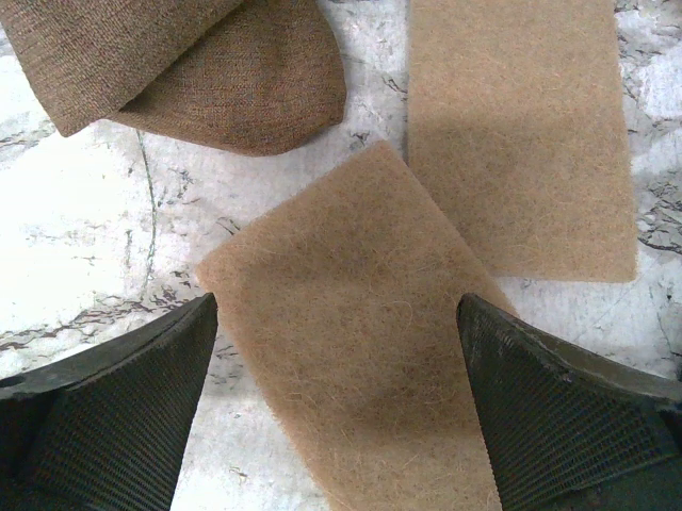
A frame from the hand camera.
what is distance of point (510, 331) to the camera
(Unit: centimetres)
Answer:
10.5 centimeters
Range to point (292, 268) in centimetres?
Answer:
16.9 centimeters
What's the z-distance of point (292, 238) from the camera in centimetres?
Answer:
17.2 centimeters
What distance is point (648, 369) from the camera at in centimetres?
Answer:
17.0 centimeters
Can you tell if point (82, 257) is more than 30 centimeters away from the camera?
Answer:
No
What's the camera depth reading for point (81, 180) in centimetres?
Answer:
18.9 centimeters
